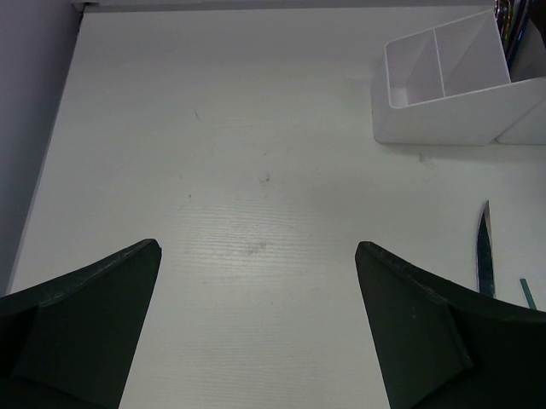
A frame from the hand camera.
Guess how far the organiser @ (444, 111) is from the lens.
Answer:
34.4cm.
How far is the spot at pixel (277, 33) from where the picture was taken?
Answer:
48.6cm.
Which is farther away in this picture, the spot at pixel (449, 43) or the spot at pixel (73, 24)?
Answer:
The spot at pixel (73, 24).
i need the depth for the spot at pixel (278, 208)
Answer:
39.1cm.
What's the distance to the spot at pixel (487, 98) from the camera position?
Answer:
32.0cm.
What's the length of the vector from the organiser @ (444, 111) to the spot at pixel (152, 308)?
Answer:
37.2cm.
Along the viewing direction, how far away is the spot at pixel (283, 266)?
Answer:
36.7cm.
